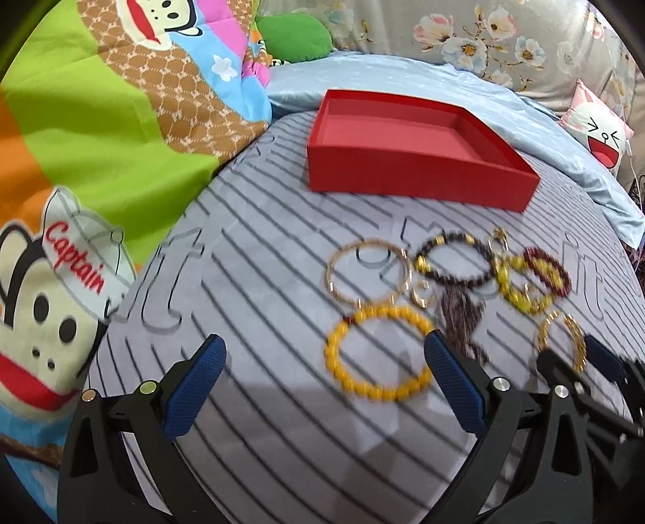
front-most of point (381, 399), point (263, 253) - point (381, 399)
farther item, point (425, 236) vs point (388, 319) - point (425, 236)
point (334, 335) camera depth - 13.6 cm
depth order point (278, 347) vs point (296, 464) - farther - point (278, 347)
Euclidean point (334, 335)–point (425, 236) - 11.1 cm
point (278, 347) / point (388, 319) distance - 6.8 cm
